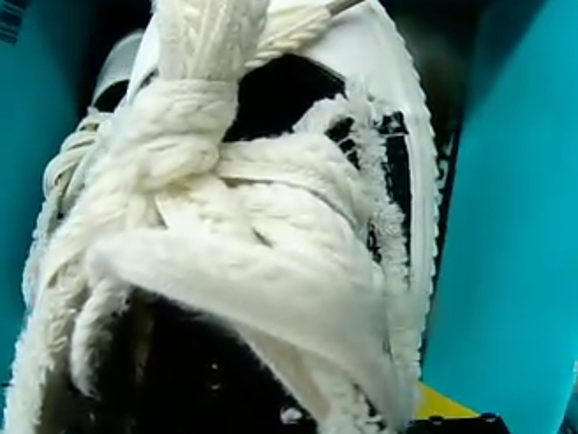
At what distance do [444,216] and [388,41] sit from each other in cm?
14.9

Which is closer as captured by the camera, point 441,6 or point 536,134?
point 536,134

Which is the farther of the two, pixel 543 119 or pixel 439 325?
pixel 439 325

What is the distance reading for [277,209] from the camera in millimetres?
65

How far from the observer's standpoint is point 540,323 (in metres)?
0.117

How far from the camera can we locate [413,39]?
220mm

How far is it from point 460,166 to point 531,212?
0.075 meters

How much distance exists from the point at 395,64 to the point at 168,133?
0.060 m

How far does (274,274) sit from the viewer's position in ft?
0.196

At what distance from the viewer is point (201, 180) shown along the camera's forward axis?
0.068m

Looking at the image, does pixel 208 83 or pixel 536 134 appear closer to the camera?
pixel 208 83

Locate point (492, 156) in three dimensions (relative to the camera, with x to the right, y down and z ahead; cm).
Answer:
(10.0, -3.3, 16.6)

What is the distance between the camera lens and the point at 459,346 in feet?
0.588

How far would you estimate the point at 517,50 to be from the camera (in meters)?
0.148

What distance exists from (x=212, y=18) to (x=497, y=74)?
160 mm

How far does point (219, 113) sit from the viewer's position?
71mm

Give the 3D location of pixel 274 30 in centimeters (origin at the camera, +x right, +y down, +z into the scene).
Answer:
(-0.6, -4.5, 8.3)
